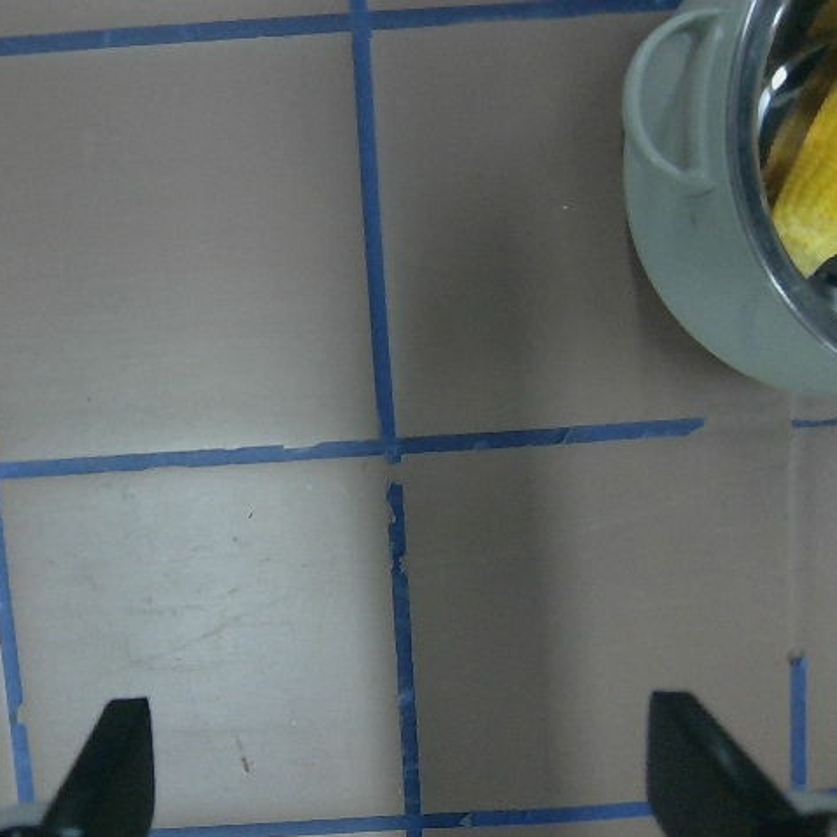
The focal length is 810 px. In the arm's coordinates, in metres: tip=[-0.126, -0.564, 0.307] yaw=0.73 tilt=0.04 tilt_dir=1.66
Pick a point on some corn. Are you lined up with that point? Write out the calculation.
Corn: pixel (834, 193)
Going straight down, the gripper lands at: (344, 476)
Offset right in the picture ≈ 0.227 m
Offset up in the picture ≈ 0.140 m
Picture right, in the arm's axes = (cos(yaw), sin(yaw)) = (cos(0.73), sin(0.73)) = (0.745, 0.667)
Picture up, in the arm's axes = (-sin(yaw), cos(yaw)) = (-0.667, 0.745)
Move = offset right · picture right + offset up · picture up = 0.227 · (0.745, 0.667) + 0.140 · (-0.667, 0.745) = (0.076, 0.256) m
Goal = tip + move = (-0.126, -0.564) + (0.076, 0.256) = (-0.050, -0.308) m
Distance to move = √(0.076² + 0.256²) = 0.267 m
Lined up (within 0.02 m)? 0.267 ≥ 0.02, so no
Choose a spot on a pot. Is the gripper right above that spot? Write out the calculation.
Pot: pixel (717, 77)
Going straight down, the gripper lands at: (344, 476)
Offset right in the picture ≈ 0.151 m
Offset up in the picture ≈ 0.179 m
Picture right, in the arm's axes = (cos(yaw), sin(yaw)) = (cos(0.73), sin(0.73)) = (0.745, 0.667)
Picture up, in the arm's axes = (-sin(yaw), cos(yaw)) = (-0.667, 0.745)
Move = offset right · picture right + offset up · picture up = 0.151 · (0.745, 0.667) + 0.179 · (-0.667, 0.745) = (-0.007, 0.234) m
Goal = tip + move = (-0.126, -0.564) + (-0.007, 0.234) = (-0.133, -0.330) m
Distance to move = √((-0.007)² + 0.234²) = 0.234 m
Lined up (within 0.02 m)? 0.234 ≥ 0.02, so no
